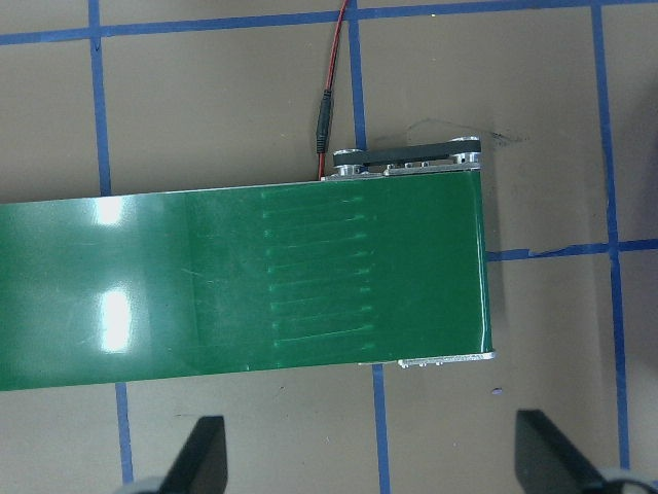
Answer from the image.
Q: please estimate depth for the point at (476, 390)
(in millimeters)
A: Approximately 463 mm.
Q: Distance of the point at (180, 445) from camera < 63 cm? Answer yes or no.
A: yes
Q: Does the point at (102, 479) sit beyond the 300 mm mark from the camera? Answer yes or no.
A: yes
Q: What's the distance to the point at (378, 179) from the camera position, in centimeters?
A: The depth is 38.8 cm.
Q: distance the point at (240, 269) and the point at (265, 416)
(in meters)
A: It's about 0.160 m.
